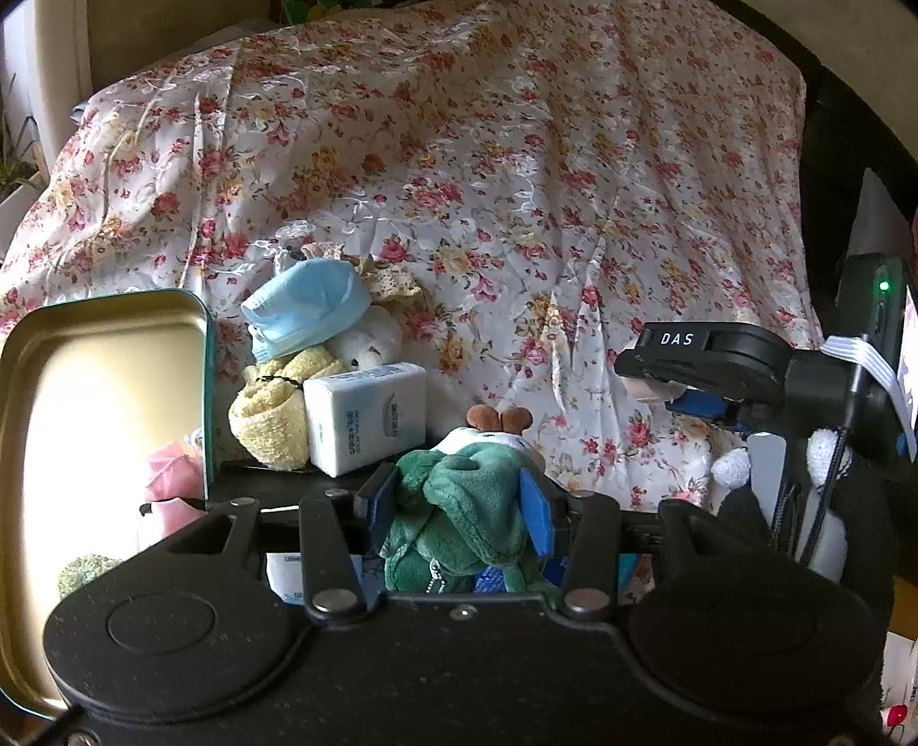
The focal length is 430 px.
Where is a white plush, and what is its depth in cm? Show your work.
Location: (368, 345)
Opposite edges: (346, 366), (398, 324)
Span in the image = √((398 − 346)² + (366 − 324)²) = 67 px
Physical span ≈ 4.4 cm
Depth = focal length × physical span ÷ span in the image = 430 × 4.4 ÷ 67 = 28.2 cm
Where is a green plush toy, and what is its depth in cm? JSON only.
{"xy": [465, 517], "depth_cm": 12.1}
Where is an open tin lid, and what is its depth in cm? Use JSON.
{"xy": [104, 402], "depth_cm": 21.9}
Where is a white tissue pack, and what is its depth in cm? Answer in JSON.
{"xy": [368, 416], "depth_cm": 22.1}
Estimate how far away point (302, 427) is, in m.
0.217
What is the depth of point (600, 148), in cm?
50.0
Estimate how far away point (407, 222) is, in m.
0.351
